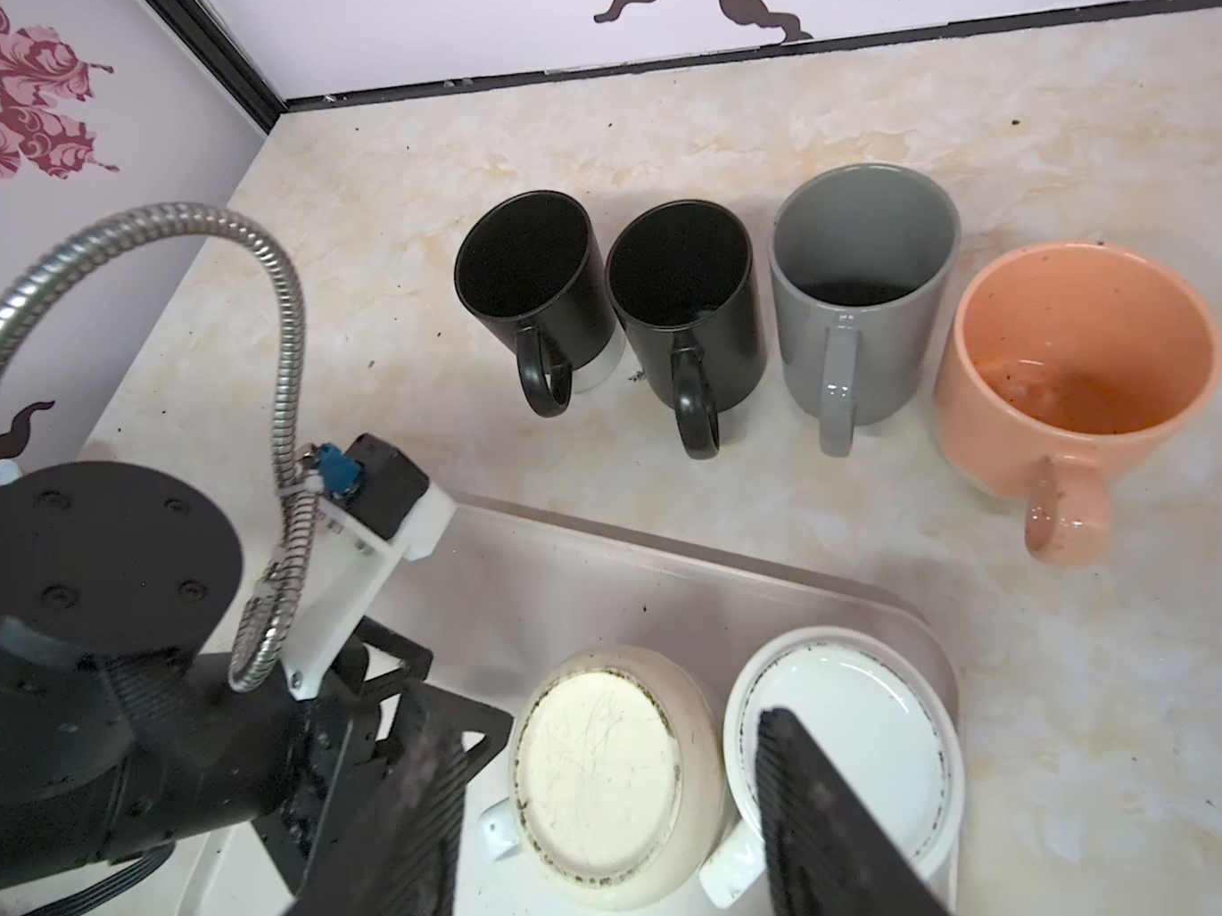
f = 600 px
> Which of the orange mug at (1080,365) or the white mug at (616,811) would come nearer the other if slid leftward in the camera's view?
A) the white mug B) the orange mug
B
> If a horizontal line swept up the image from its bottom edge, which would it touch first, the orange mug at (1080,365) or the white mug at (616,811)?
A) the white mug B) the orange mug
A
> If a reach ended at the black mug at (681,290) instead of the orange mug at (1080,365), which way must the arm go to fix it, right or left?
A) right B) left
A
